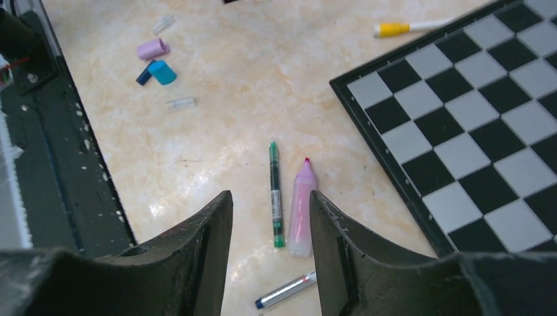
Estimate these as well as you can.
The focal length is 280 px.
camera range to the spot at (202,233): 0.092 m
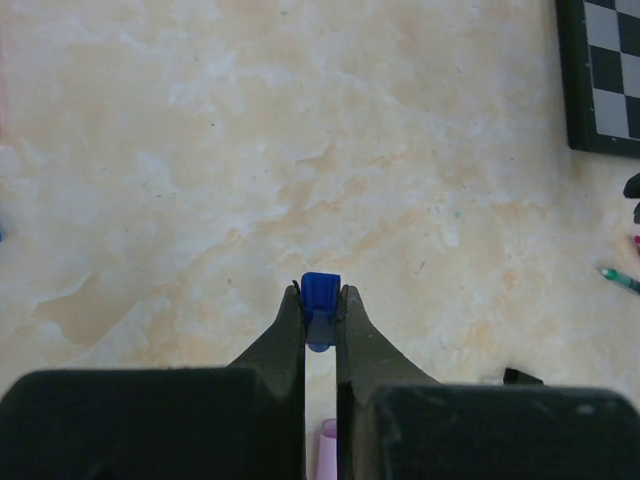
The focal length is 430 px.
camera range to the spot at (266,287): 0.238 m
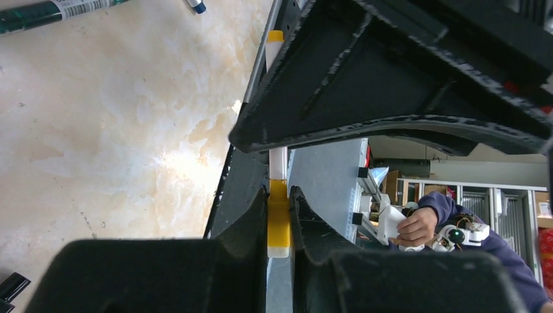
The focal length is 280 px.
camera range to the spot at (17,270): 0.136 m
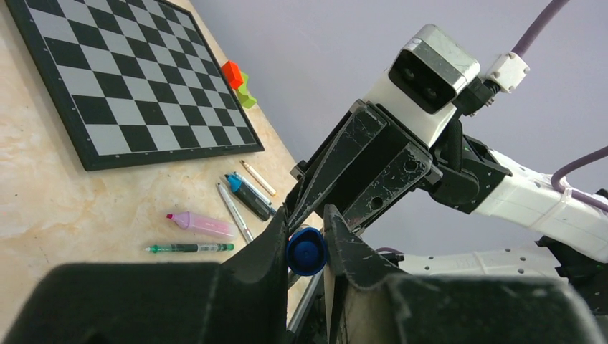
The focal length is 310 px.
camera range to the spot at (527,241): 0.665 m
